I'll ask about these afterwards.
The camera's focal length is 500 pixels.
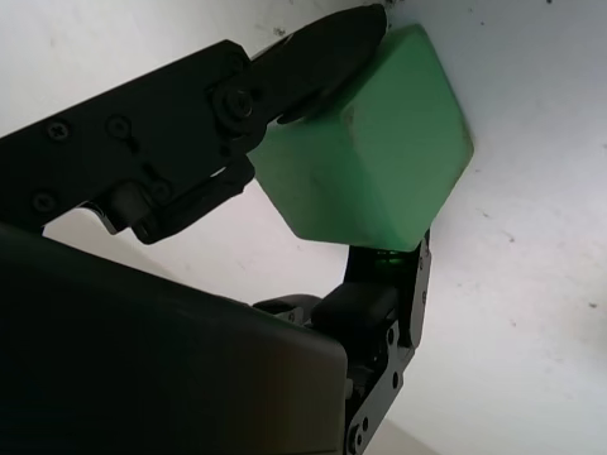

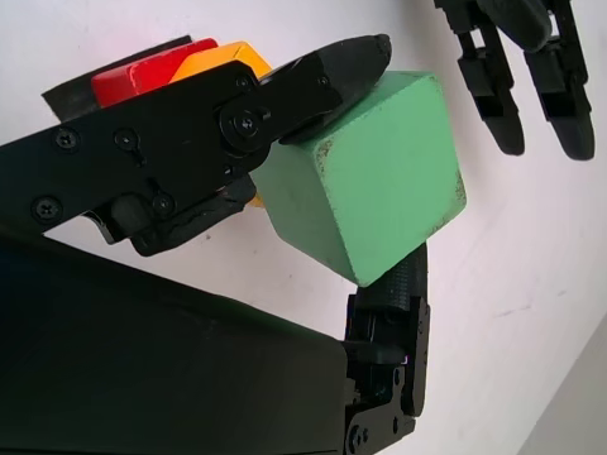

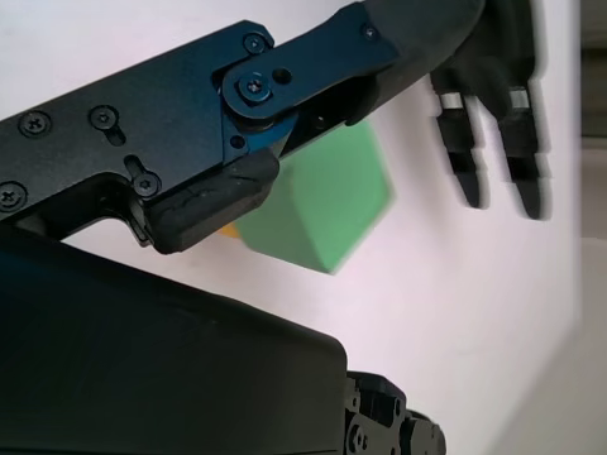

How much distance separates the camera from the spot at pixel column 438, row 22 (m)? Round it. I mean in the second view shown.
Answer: 0.41m
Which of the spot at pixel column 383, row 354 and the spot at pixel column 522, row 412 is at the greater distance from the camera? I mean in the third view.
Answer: the spot at pixel column 522, row 412
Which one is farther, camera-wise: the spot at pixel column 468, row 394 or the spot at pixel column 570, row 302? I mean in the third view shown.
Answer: the spot at pixel column 570, row 302
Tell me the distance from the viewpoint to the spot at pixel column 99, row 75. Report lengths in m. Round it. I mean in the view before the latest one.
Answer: 0.24m
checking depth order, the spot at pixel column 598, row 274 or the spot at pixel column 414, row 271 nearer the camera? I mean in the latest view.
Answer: the spot at pixel column 414, row 271
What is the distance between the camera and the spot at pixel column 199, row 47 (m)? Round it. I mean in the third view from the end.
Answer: 0.21m
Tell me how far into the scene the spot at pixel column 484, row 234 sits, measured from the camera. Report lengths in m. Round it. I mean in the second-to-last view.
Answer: 0.51m
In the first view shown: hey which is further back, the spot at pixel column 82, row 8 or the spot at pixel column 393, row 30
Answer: the spot at pixel column 82, row 8
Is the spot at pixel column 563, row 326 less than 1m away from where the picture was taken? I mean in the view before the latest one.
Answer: yes
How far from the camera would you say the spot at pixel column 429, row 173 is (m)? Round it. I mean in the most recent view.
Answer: 0.49m
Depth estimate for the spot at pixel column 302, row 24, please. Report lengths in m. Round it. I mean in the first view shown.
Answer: 0.17m
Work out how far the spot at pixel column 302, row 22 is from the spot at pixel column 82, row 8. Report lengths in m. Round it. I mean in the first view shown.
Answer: 0.13m
